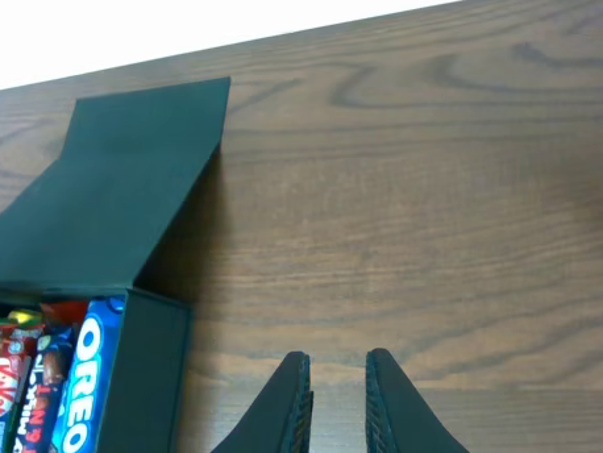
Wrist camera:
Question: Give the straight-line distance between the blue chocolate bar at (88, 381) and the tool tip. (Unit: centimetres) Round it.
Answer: Approximately 26 centimetres.

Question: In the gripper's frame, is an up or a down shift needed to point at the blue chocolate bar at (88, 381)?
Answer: Down.

